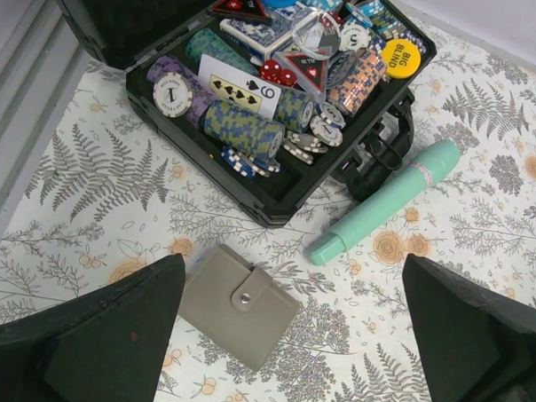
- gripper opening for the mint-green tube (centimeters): 3.2
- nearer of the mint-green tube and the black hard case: black hard case
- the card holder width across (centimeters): 10.1
